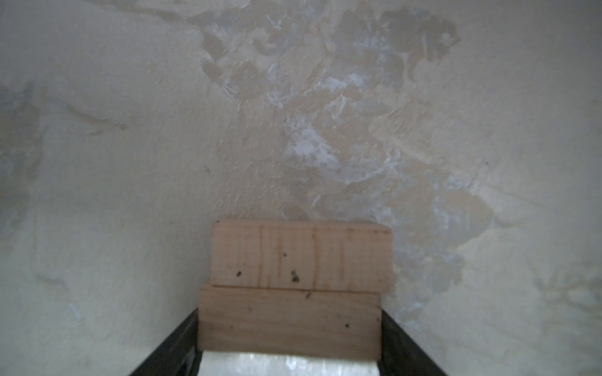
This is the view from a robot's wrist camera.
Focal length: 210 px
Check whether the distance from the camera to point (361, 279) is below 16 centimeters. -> Yes.
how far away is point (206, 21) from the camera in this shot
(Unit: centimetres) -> 11.0
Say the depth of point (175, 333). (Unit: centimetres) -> 7.5
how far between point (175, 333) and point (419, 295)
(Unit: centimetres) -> 10.4
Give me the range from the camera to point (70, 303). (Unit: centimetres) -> 10.5
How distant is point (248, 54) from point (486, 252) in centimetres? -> 14.6
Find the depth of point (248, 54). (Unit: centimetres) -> 10.8
